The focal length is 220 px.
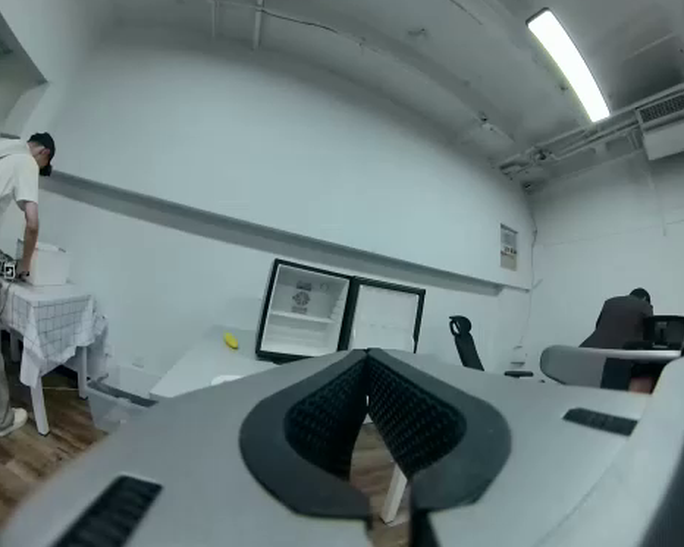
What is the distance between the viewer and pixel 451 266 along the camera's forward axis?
1.96 metres

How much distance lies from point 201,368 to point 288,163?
4.449 ft

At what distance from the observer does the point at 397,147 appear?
1.79 meters

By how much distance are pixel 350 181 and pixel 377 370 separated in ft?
5.59

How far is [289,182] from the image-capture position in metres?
1.47

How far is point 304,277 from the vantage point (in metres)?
1.30

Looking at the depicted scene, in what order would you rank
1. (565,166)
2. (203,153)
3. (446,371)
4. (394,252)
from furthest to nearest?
(565,166) > (394,252) > (203,153) > (446,371)

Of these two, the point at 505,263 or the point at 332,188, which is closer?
the point at 332,188

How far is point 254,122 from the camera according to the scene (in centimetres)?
137.5

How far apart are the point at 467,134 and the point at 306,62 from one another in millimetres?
1811

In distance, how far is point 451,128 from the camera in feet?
6.58

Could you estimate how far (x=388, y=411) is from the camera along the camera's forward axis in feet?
0.31

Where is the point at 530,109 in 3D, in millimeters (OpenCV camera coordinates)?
(2049, -1756, 1519)

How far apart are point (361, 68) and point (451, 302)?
2441 millimetres

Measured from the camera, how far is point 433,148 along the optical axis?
1.95 meters

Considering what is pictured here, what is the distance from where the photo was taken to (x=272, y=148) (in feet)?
4.67

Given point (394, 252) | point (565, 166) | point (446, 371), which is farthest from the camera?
point (565, 166)

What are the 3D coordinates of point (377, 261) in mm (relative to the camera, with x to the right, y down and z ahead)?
(298, -95, 1826)

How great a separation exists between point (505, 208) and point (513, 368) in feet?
7.05

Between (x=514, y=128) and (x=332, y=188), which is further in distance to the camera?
(x=514, y=128)

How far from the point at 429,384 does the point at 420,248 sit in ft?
6.20

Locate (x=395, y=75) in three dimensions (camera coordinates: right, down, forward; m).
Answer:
(0.459, -1.801, 1.515)
